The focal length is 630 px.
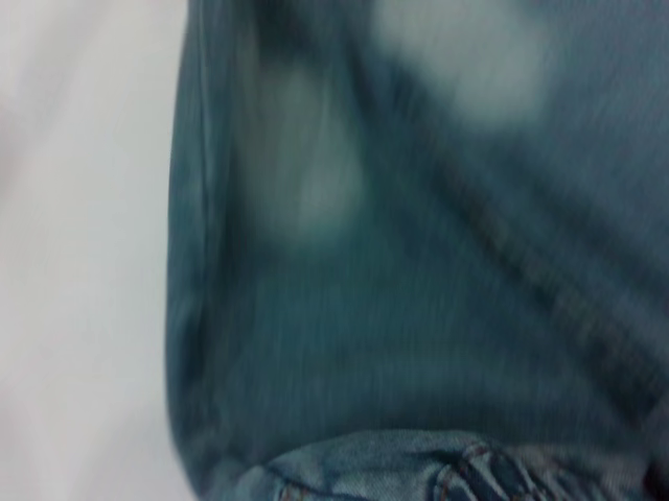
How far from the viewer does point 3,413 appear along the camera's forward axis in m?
0.39

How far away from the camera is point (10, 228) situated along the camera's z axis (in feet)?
1.53
